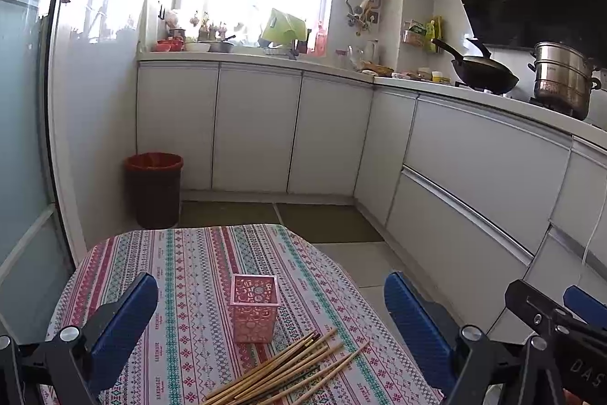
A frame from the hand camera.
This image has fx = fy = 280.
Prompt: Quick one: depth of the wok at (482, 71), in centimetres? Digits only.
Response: 81.8

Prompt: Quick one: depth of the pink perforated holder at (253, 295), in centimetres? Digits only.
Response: 47.3

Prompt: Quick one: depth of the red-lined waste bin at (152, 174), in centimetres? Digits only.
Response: 107.4

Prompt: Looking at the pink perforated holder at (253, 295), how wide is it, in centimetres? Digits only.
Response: 7.4

